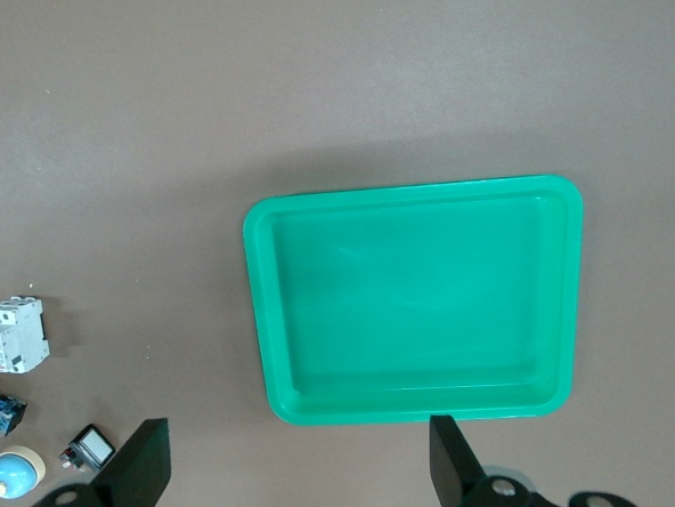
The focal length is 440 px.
Input: Camera distance of the green tray at (417,296)?
[A] 258 mm
[B] 1702 mm
[C] 908 mm
[D] 484 mm
Output: D
Input: Can you see whether the spot at pixel (281,468) or the spot at pixel (260,231) is farther from the camera?
[A] the spot at pixel (281,468)
[B] the spot at pixel (260,231)
Output: A
Input: quick q: the spot at pixel (105,59) farther from cam than the spot at pixel (260,370)?
[A] Yes
[B] No
Output: B
Input: Tell me if the spot at pixel (205,300) is farther away than the spot at pixel (208,17).
[A] No
[B] Yes
Output: B
